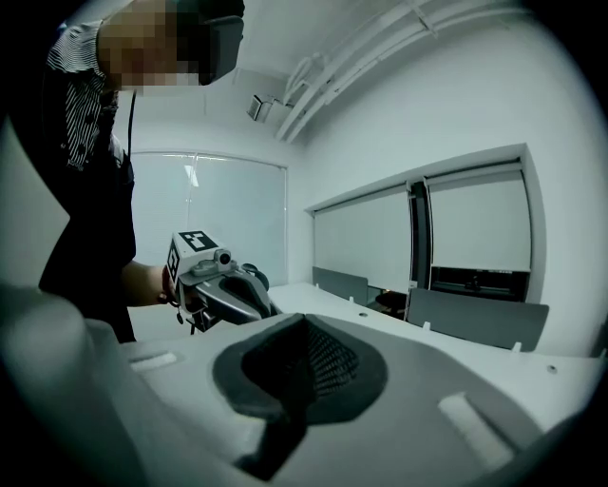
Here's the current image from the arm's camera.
**Question:** How far does the spot at pixel [214, 269] lie from the point of view of this shot?
(A) 19.9 centimetres
(B) 11.8 centimetres
(C) 33.7 centimetres
**Answer:** A

**Question:** Camera distance of the spot at pixel [355, 294]?
(A) 116.2 centimetres
(B) 213.5 centimetres
**Answer:** A

**Question:** Find the depth of the spot at pixel [381, 125].
(A) 294.2 centimetres
(B) 93.1 centimetres
(C) 165.5 centimetres
**Answer:** B

**Question:** Looking at this photo, what's the depth of the spot at pixel [352, 301]?
(A) 57.9 centimetres
(B) 118.9 centimetres
**Answer:** B

